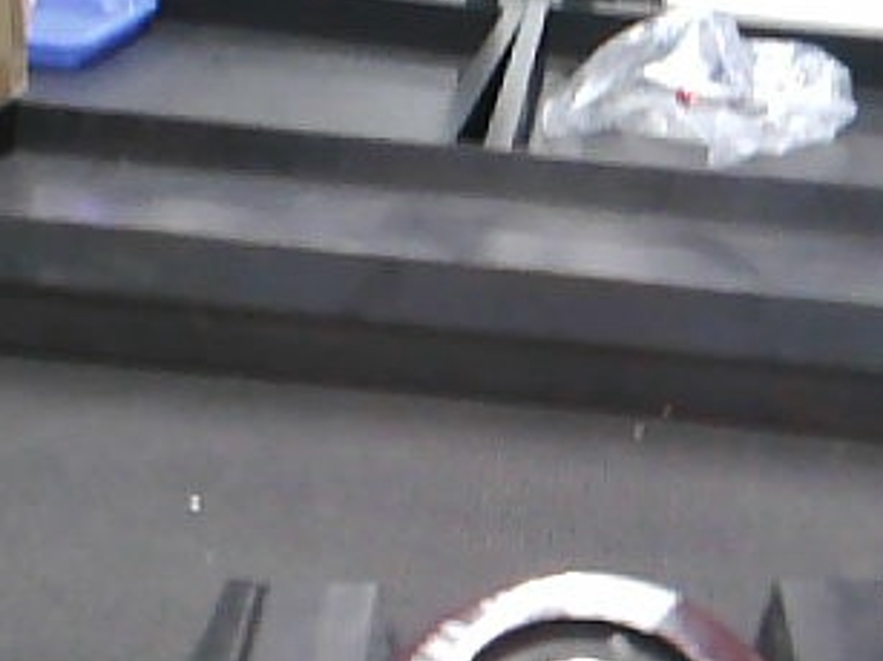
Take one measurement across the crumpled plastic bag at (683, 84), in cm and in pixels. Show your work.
True size ≈ 29.1 cm
Opposite edges: (573, 73), (854, 102)
Size in the image = √((854 − 573)² + (102 − 73)²) = 282 px
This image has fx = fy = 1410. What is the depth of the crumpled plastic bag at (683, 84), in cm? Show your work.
Depth = focal length × true size / size in the image = 1410 × 29.1 / 282 = 145.5 cm
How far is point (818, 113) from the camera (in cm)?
142.3
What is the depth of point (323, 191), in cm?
92.9
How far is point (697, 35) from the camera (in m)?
1.464
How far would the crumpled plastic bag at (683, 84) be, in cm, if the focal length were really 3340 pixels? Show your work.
Depth = focal length × true size / size in the image = 3340 × 29.1 / 282 = 344.7 cm
